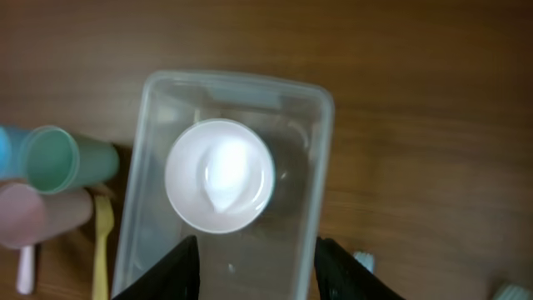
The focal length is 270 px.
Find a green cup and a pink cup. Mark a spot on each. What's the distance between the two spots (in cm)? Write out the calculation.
Green cup: pixel (80, 162), depth: about 29.4 cm
Pink cup: pixel (37, 216), depth: about 30.4 cm
Offset in the image plane: about 8.3 cm
Depth offset = 30.4 - 29.4 = 1.0 cm
Total distance = sqrt(offset in the image plane^2 + depth offset^2) = sqrt(8.3^2 + 1.0^2) = 8.4 cm
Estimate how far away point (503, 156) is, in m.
0.296
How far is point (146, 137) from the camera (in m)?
0.269
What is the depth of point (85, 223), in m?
0.383
